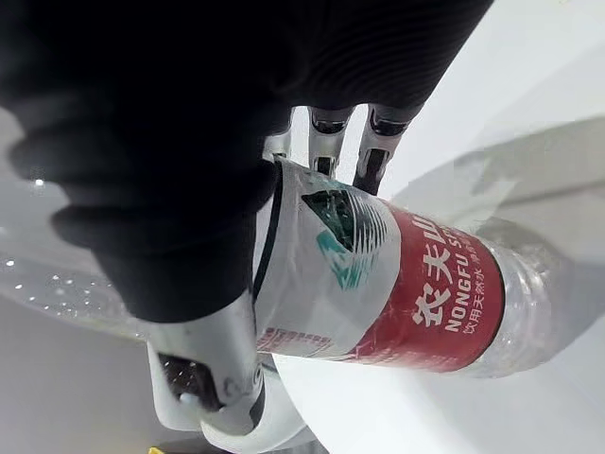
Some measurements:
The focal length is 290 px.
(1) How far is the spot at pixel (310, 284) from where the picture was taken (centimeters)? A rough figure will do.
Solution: 9 cm or so.
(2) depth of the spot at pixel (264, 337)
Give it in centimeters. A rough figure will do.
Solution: Maybe 9 cm.
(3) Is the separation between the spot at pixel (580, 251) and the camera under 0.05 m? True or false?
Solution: False.
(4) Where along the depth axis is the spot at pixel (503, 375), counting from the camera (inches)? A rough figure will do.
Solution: I'd say 5 in.
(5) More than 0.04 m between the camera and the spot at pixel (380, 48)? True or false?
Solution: True.
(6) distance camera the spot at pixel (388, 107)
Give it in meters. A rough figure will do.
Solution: 0.09 m from the camera.
